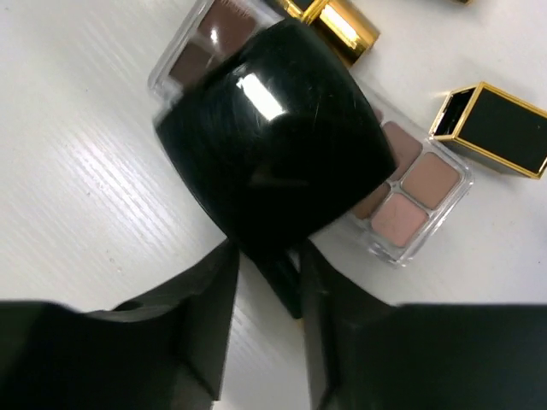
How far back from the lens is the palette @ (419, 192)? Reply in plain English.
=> I'd estimate 145 mm.
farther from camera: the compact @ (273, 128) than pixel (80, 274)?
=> no
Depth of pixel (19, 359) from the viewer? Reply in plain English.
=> Looks like 32 mm.
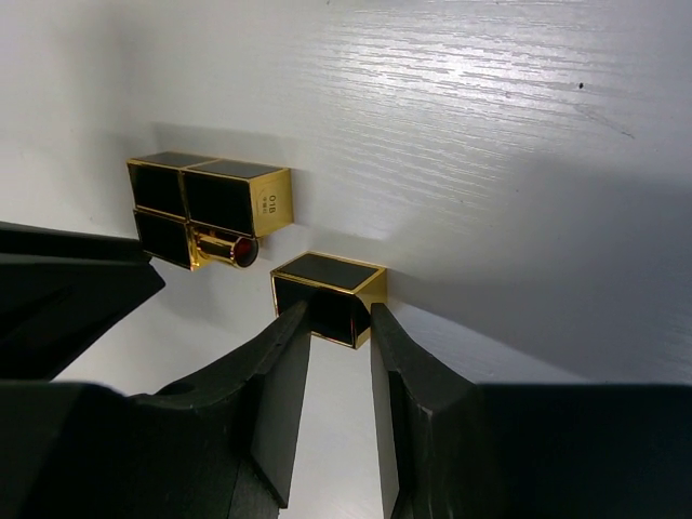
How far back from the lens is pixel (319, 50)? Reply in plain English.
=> I'd estimate 137 mm.
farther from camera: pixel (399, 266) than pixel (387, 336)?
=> yes
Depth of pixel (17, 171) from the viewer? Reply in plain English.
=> Looks like 294 mm.
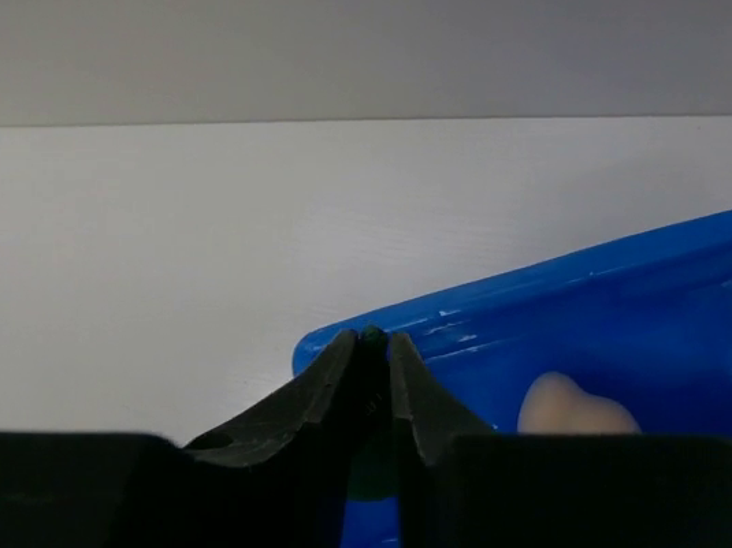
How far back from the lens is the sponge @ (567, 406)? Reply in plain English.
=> I'd estimate 235 mm.
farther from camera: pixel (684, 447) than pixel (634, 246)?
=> no
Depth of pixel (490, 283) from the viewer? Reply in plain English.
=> Looks like 212 mm.
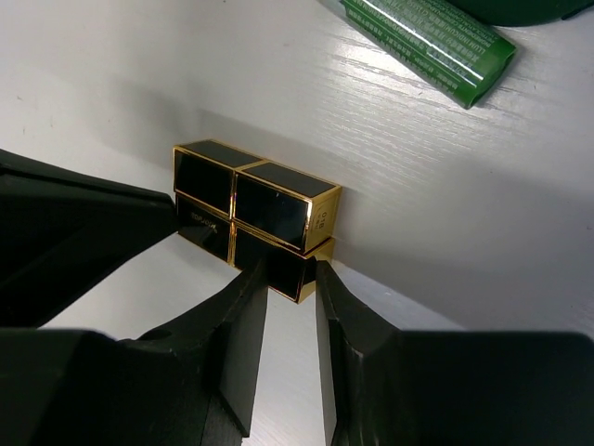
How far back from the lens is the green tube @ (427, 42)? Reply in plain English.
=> I'd estimate 95 mm.
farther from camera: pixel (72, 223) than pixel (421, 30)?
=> yes
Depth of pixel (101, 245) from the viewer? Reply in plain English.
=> Looks like 155 mm.
